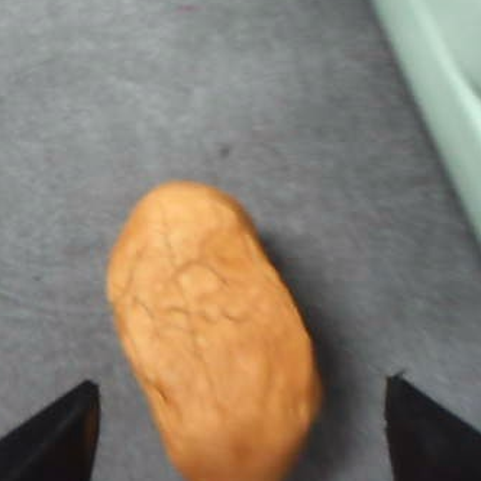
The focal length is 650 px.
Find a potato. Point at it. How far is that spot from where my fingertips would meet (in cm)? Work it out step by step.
Where the fingertips would meet: at (245, 401), depth ≈ 12.3 cm
Potato: at (218, 346), depth ≈ 17.1 cm
Ahead = object depth - fingertip depth = 17.1 - 12.3 = 4.8 cm
Right of the fingertips ≈ -0.7 cm
Down from the fingertips ≈ -0.3 cm
Total distance = √(ahead² + right² + down²) = √(4.8² + (-0.7)² + (-0.3)²) = 4.9 cm
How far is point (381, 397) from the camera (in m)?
0.21
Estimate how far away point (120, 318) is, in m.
0.18
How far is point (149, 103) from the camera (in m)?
0.25
